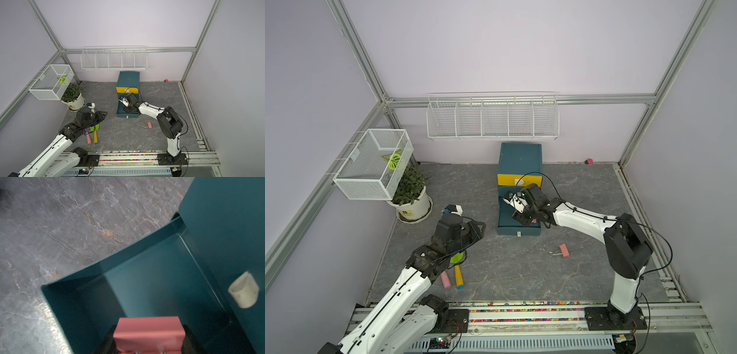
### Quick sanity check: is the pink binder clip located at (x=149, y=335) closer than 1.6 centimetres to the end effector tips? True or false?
false

